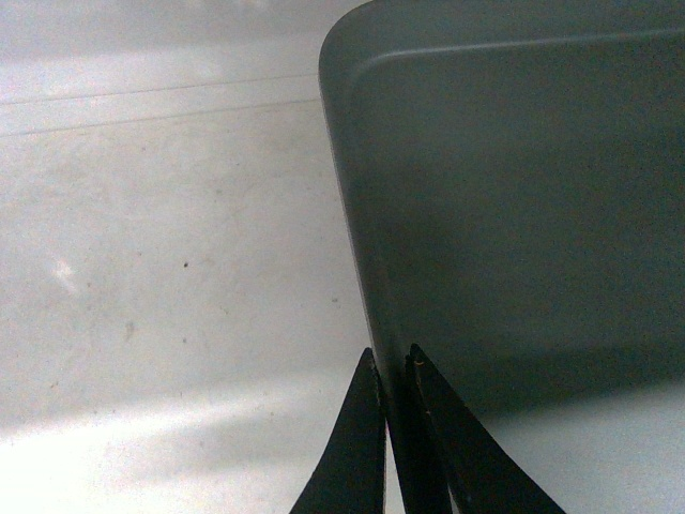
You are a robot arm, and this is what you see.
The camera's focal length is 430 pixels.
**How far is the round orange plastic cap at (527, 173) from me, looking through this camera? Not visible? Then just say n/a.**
n/a

**Looking at this photo, what's the depth of the point at (49, 299)?**
8.5 inches.

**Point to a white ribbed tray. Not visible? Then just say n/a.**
n/a

**Could you estimate how far the tray at (513, 194) is from the camera? Not visible? Then just say n/a.**
5.1 inches.

